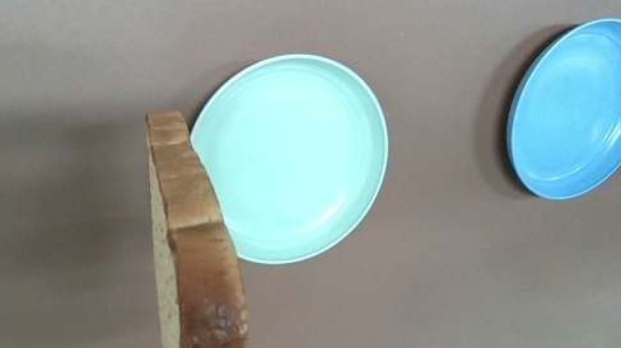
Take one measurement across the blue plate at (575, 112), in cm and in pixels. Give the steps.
Actual size: about 19.3 cm
Edges: (575, 28), (575, 196)
Apparent size = 196 - 28 = 168 px
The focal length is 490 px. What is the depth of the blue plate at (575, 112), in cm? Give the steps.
Depth = focal length * actual size / apparent size = 490 * 19.3 / 168 = 56.3 cm
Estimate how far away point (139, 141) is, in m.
0.429
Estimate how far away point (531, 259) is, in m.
0.628
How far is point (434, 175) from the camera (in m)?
0.537
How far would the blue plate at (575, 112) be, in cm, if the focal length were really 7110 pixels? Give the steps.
Depth = focal length * actual size / apparent size = 7110 * 19.3 / 168 = 816.8 cm
